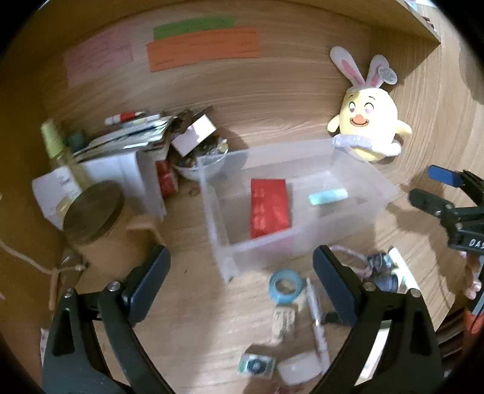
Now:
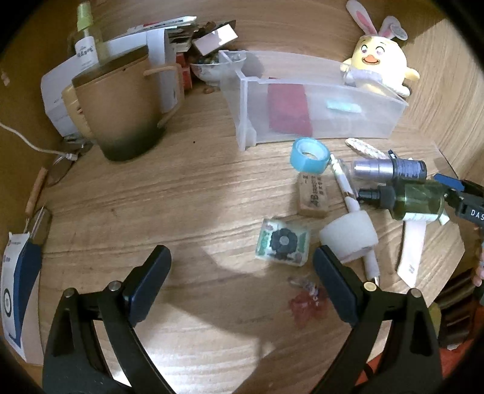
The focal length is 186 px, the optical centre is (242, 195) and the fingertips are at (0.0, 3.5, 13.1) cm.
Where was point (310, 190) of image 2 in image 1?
[280, 326]
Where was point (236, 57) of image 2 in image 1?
[215, 163]
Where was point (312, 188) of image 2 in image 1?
[282, 323]
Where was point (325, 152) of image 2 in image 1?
[299, 282]
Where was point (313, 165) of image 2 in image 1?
[286, 299]
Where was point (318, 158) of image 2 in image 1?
[291, 291]
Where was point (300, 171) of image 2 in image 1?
[276, 304]
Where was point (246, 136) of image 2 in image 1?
[229, 270]
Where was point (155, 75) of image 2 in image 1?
[136, 230]
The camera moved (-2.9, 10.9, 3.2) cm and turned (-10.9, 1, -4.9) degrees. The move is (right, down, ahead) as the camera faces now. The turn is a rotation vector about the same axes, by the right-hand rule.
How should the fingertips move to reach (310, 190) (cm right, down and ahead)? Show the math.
In image 1: (280, 326)
Lens distortion: too large to triangulate
Estimated depth ≈ 14.6 cm
Right of the camera ≈ 5.6 cm
Down from the camera ≈ -0.4 cm
Offset = (right, down, depth) - fingertips = (5.6, -0.4, 14.6) - (0.0, 3.5, 13.1) = (5.6, -3.9, 1.5) cm
Between the fingers? no
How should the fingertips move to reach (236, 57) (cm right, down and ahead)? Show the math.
In image 1: (215, 163)
Lens distortion: too large to triangulate
Estimated depth ≈ 23.1 cm
Right of the camera ≈ -0.8 cm
Down from the camera ≈ -21.5 cm
Offset = (right, down, depth) - fingertips = (-0.8, -21.5, 23.1) - (0.0, 3.5, 13.1) = (-0.8, -25.0, 10.0) cm
Between the fingers? no
